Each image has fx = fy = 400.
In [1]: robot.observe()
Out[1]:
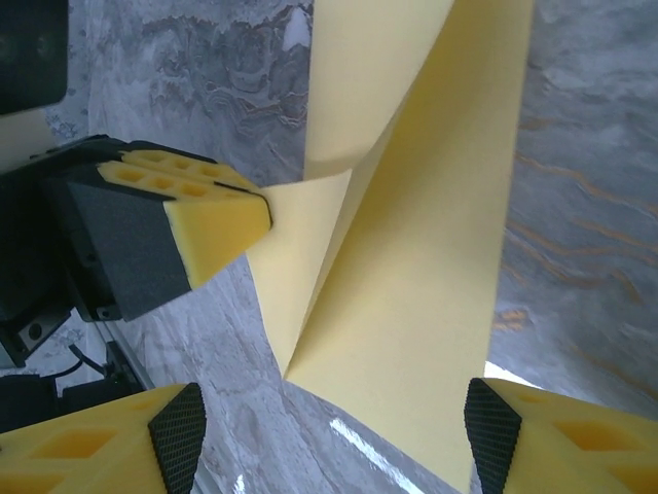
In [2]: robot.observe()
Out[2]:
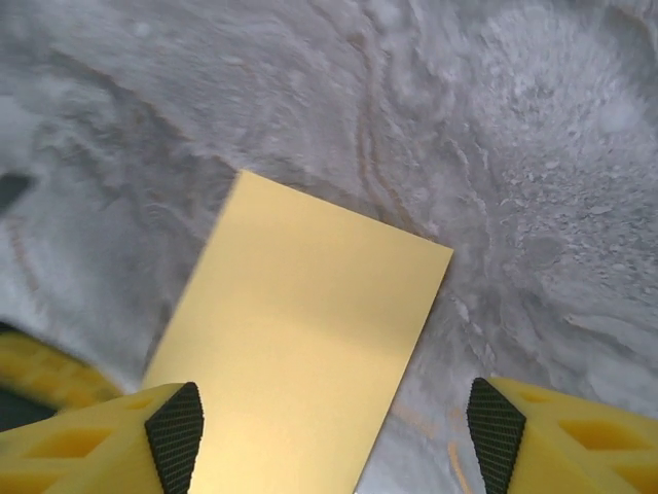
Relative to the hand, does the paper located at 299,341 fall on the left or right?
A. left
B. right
A

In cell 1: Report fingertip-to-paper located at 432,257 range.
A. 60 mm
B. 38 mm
A

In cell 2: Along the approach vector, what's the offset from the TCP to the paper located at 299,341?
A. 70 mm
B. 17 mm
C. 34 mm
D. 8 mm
A

